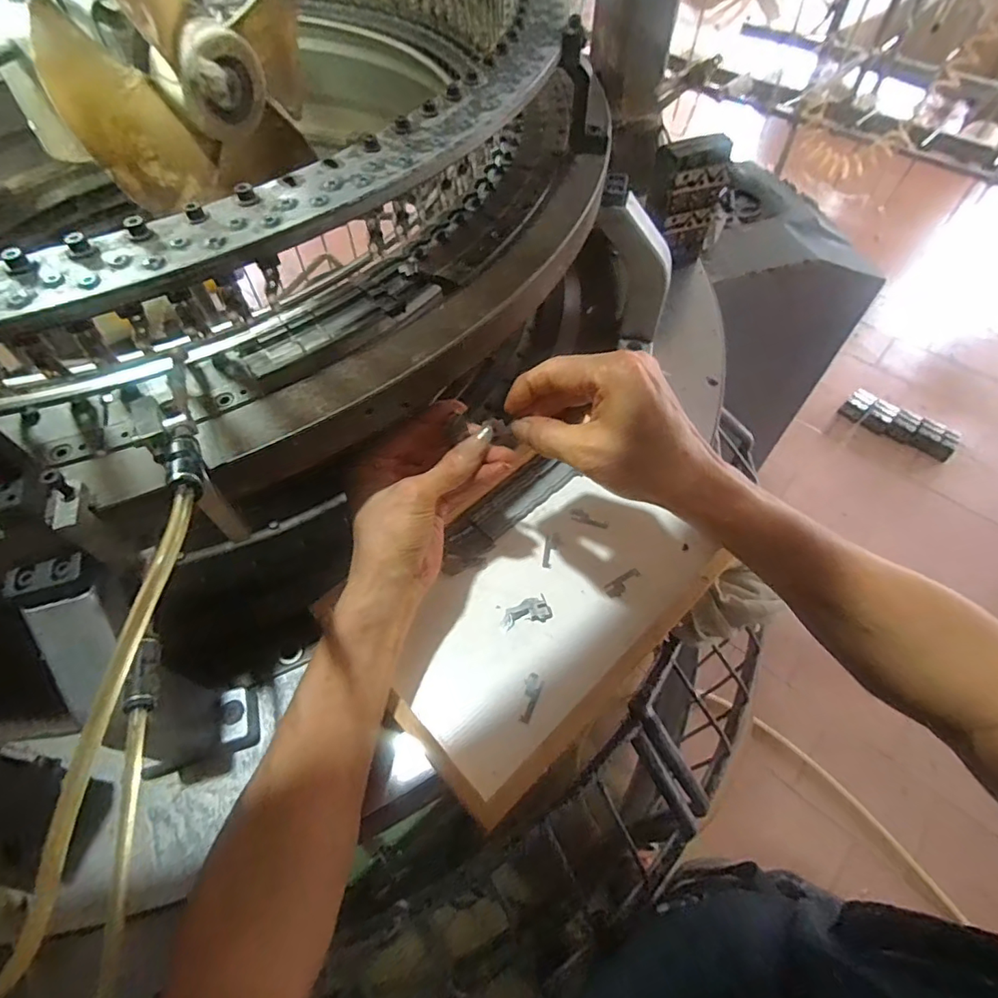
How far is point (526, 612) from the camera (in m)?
0.41
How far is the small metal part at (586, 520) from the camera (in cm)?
46.8
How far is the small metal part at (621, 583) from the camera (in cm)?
43.6
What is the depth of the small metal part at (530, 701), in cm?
38.9
